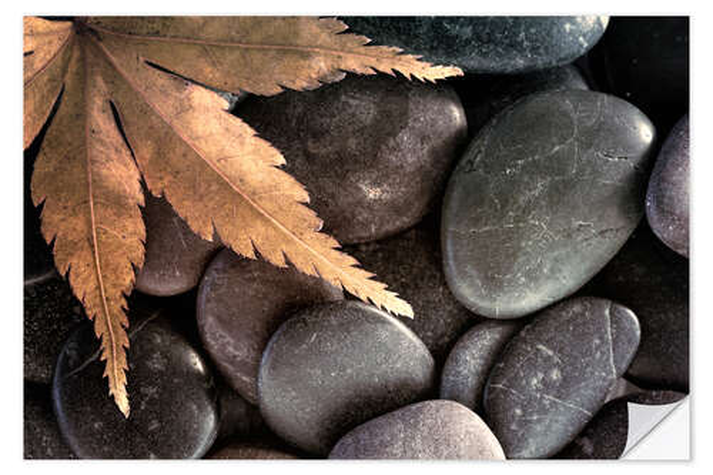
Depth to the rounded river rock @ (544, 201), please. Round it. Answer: Around 19 centimeters.
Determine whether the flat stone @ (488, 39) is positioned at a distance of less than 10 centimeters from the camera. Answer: No.
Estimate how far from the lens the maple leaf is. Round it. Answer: Around 18 centimeters.
